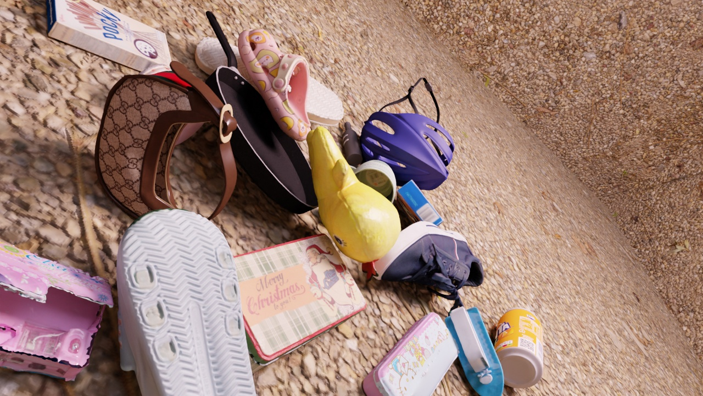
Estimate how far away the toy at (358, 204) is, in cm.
66.0
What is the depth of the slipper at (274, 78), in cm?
76.2
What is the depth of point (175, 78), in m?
0.577
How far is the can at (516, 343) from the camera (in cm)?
87.0
